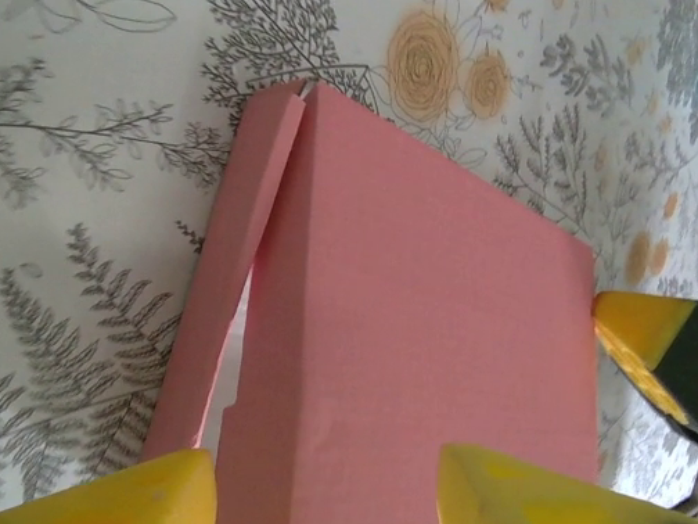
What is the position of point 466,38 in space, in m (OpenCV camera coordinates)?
(0.047, -0.090, 0.223)

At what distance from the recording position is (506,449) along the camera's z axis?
0.638ft

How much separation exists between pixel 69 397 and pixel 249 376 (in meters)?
0.052

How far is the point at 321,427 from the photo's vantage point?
131 millimetres

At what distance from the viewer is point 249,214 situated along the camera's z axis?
0.469 ft

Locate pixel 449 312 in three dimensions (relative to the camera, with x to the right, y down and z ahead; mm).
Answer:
(32, 17, 177)

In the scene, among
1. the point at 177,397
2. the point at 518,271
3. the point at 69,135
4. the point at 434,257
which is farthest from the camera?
the point at 518,271

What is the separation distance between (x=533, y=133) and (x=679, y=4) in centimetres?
17.0

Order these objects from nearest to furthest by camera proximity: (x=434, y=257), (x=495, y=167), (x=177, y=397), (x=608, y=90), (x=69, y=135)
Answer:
(x=69, y=135) → (x=177, y=397) → (x=434, y=257) → (x=495, y=167) → (x=608, y=90)

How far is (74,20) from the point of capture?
0.127 meters

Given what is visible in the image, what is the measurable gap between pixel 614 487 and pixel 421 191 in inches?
16.29

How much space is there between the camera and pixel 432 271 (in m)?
0.173

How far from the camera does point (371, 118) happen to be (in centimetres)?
16.0

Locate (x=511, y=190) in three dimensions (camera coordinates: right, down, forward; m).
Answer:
(0.079, -0.034, 0.267)

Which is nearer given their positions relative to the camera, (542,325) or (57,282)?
(57,282)

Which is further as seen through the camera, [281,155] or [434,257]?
[434,257]

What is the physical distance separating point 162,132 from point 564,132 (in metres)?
0.219

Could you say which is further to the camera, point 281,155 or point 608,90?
point 608,90

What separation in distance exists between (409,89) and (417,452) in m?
0.130

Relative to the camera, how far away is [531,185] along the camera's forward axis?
0.910 ft

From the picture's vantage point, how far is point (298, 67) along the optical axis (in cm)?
17.2

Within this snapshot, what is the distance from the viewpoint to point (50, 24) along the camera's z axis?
12.4cm

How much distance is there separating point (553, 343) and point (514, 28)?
138 mm
